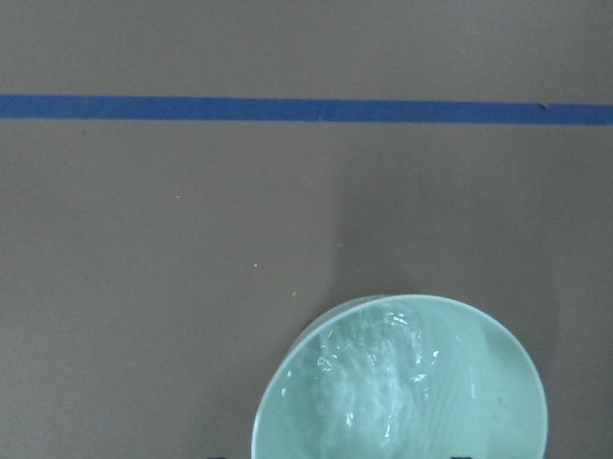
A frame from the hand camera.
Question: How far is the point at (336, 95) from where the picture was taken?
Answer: 20.6 centimetres.

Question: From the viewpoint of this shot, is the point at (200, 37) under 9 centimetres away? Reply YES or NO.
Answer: NO.

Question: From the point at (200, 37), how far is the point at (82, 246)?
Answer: 10.8 centimetres.

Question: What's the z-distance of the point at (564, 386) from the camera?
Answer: 23.6 centimetres.

